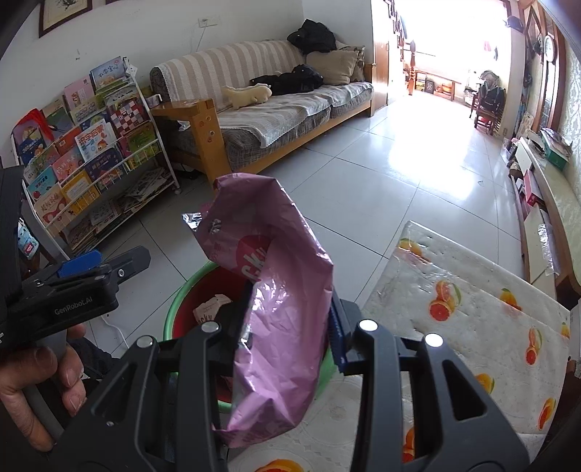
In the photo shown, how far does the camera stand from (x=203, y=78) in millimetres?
1110

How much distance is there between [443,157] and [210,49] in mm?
1906

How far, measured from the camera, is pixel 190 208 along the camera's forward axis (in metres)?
1.199

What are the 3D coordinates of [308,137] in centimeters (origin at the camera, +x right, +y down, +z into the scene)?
(12.6, -56.8, 133.0)

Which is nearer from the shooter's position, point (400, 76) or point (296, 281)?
point (296, 281)

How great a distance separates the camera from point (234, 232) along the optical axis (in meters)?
0.114

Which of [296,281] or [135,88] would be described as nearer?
[296,281]

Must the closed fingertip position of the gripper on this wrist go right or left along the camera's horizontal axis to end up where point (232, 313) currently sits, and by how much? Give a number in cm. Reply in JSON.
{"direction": "left", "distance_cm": 2.4}

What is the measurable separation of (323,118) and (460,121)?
233.3cm

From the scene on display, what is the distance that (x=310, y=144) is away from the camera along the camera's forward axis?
62.84 inches

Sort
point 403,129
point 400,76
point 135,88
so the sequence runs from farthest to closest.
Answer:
point 400,76 > point 403,129 > point 135,88

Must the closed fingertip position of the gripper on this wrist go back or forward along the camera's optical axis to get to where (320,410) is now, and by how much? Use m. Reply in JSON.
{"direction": "forward", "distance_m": 0.071}

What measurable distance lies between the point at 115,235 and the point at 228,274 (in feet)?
4.143

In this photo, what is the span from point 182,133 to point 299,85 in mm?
884

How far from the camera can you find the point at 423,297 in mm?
286

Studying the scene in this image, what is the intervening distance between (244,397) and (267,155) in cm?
115.4

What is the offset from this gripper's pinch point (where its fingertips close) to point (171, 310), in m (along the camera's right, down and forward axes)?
(-0.173, 0.085, 0.149)

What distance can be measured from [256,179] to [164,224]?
1.230 m

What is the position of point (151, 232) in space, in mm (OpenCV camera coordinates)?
(-779, 27, 1098)

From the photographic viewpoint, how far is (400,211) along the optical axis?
103.0cm

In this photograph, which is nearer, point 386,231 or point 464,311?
point 464,311

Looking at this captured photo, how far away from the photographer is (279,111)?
3.589 feet

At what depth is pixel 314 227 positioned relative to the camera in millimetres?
1009

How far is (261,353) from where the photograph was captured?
2.74 inches

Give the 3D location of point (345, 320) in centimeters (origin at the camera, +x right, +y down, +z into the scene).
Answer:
(2.3, 3.7, 8.2)

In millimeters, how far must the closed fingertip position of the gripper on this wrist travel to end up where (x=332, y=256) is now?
788

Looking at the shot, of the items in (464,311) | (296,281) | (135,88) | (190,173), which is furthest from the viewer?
(190,173)
